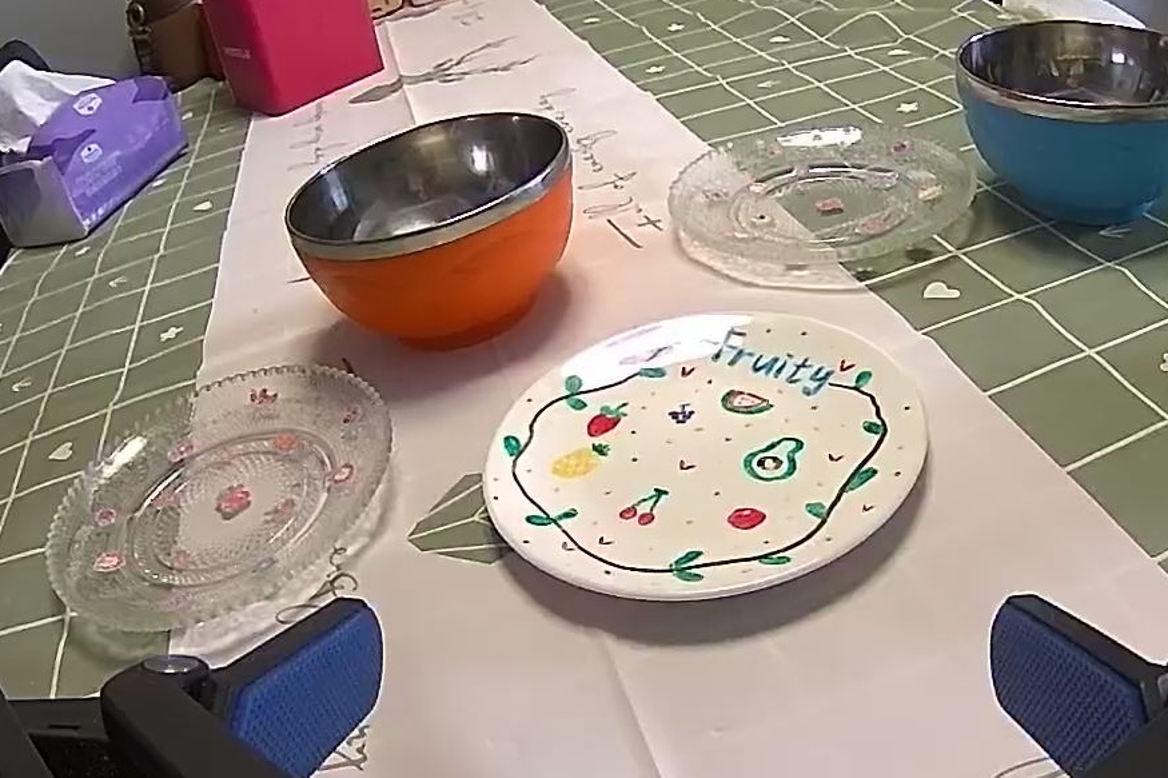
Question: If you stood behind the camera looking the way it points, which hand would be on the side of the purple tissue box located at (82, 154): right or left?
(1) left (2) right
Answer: 1

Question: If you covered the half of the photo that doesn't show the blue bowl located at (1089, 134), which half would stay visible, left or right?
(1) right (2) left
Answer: 1

